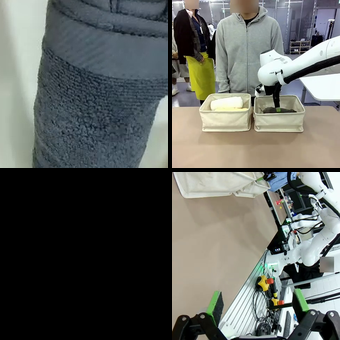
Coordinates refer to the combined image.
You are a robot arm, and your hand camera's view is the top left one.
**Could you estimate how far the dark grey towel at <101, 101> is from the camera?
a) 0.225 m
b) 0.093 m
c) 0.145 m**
c) 0.145 m

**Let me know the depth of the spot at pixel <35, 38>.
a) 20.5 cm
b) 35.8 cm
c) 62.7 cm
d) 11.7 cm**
a) 20.5 cm

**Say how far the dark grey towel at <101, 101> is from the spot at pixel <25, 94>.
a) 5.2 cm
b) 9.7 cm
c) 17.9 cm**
b) 9.7 cm

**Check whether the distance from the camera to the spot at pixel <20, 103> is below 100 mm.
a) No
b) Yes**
a) No

